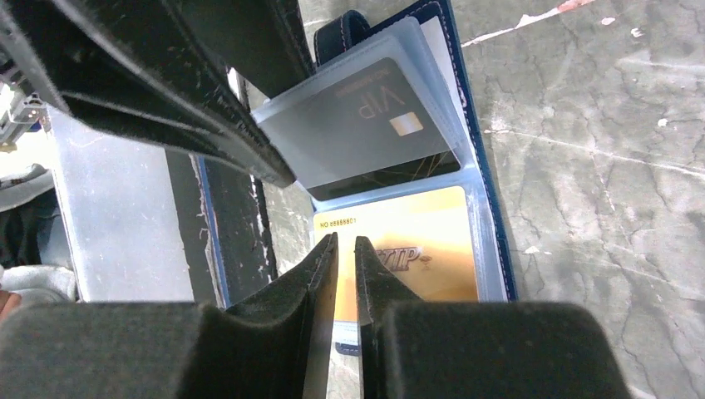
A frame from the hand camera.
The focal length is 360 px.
In the gripper's forward direction, the gap from the tips to the orange-tan card seen at (415,226) measures 6mm.
